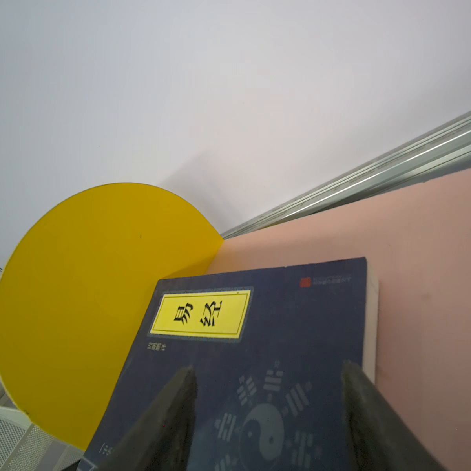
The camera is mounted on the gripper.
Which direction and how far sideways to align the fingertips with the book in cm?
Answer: 0.2 cm to the right
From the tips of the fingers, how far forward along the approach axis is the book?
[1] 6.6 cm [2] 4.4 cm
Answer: [2] 4.4 cm
